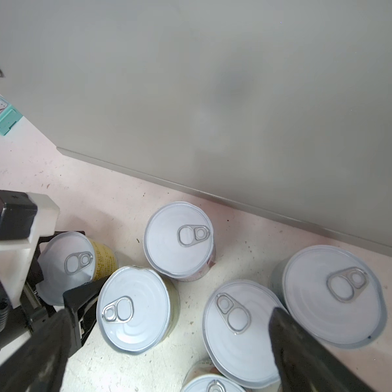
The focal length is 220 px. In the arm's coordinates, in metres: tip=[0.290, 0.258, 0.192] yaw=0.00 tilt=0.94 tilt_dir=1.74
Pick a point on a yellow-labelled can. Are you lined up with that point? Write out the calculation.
Yellow-labelled can: pixel (69, 263)
Spot straight below the gripper: (199, 313)
Gap right in the picture ≈ -0.135 m
Gap up in the picture ≈ 0.049 m
Picture right, in the arm's axes = (cos(yaw), sin(yaw)) = (cos(0.00), sin(0.00)) = (1.000, 0.000)
Picture up, in the arm's axes = (-sin(yaw), cos(yaw)) = (0.000, 1.000)
Move = gap right * picture right + gap up * picture up = -0.135 * (1.000, 0.000) + 0.049 * (0.000, 1.000) = (-0.135, 0.049) m
Goal = tip + move = (0.290, 0.258) + (-0.135, 0.049) = (0.155, 0.307) m
Length of the move = sqrt((-0.135)^2 + 0.049^2) = 0.144 m
Lined up (within 0.02 m)? 0.144 >= 0.02, so no
